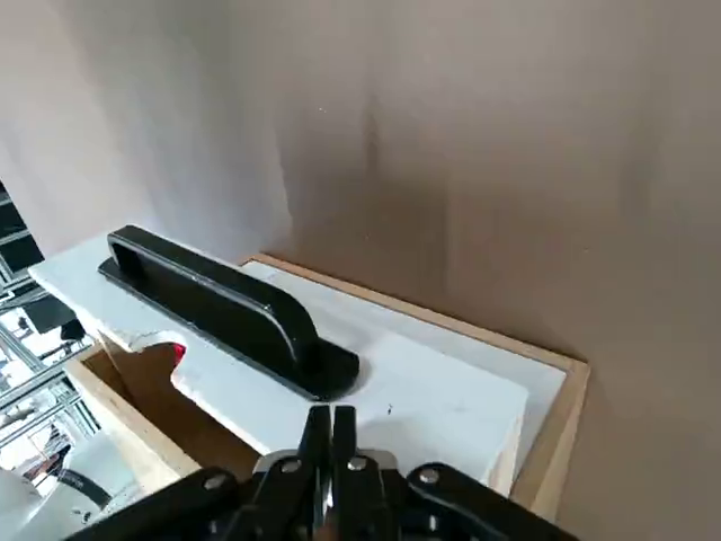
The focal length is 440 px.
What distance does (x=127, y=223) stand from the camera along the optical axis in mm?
679

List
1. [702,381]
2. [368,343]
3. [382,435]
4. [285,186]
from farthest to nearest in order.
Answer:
[285,186], [702,381], [368,343], [382,435]

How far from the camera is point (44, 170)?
0.808 meters

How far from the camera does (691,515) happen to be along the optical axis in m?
0.298

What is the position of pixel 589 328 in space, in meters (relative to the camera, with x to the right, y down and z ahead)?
(0.145, 0.036, 0.276)

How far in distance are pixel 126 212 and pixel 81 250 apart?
1.306 feet

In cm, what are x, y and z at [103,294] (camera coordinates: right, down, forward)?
(-15.2, 1.3, 25.4)

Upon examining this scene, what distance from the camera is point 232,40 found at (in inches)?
13.75

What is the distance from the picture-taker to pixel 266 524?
81mm

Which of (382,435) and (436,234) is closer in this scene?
(382,435)

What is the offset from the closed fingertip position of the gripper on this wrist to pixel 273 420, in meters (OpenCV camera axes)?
(-0.027, 0.004, 0.017)

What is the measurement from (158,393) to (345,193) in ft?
0.795

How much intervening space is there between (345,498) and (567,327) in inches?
9.33

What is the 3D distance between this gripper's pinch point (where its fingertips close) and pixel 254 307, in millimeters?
65

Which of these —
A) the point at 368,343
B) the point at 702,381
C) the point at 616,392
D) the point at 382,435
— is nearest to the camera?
the point at 382,435

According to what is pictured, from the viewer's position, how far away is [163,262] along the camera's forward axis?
0.223 meters

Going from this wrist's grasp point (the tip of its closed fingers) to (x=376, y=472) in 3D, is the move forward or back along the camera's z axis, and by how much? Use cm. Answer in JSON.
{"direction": "back", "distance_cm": 5.0}

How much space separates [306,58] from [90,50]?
341mm

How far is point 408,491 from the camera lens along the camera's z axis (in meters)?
0.105

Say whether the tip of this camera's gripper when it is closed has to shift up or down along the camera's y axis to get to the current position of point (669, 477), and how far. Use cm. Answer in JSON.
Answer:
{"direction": "down", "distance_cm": 8.4}

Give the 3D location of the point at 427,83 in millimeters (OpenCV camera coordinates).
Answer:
(40, -115, 265)

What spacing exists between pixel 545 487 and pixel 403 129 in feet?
0.773

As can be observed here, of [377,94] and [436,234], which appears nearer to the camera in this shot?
[377,94]

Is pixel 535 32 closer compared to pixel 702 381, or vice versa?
pixel 535 32

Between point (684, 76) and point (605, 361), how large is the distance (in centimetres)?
17.1

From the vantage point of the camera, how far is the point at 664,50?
0.623 ft

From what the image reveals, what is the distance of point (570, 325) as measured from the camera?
0.284 metres
